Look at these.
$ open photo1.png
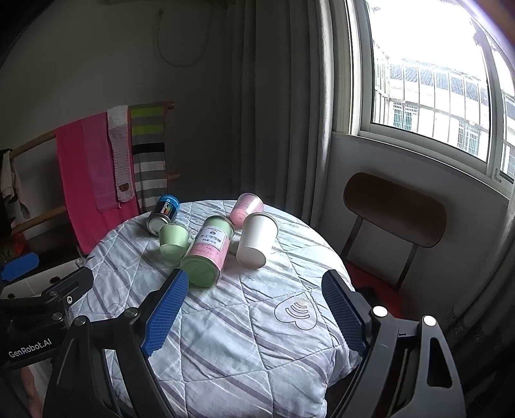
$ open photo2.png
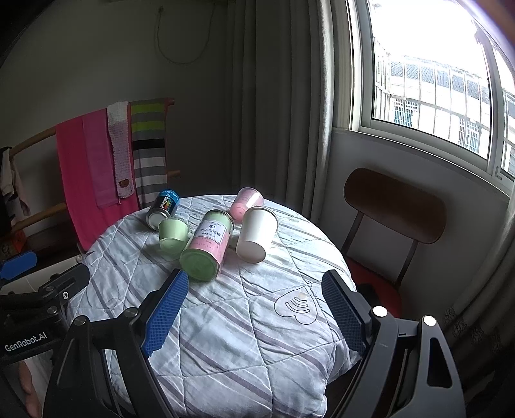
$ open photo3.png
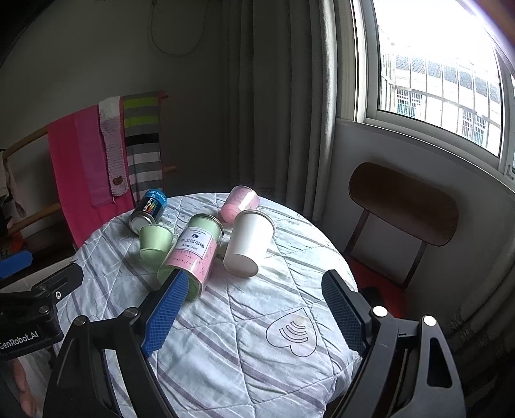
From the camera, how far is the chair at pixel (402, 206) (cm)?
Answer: 53.3
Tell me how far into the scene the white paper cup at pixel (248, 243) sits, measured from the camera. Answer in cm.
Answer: 27.9
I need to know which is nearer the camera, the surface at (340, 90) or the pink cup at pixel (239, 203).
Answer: pink cup at pixel (239, 203)
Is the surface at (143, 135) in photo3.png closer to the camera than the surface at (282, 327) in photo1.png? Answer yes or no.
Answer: no
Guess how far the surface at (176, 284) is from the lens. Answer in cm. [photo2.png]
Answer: 9.9
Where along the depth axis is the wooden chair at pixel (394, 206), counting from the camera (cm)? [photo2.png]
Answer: 59.4
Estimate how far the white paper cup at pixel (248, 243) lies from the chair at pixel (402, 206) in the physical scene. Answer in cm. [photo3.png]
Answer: 57.6
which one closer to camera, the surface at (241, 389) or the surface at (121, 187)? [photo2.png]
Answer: surface at (241, 389)
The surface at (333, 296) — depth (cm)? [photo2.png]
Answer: 9.6
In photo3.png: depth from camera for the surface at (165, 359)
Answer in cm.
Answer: 16.8
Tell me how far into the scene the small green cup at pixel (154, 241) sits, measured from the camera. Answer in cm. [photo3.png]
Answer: 28.9
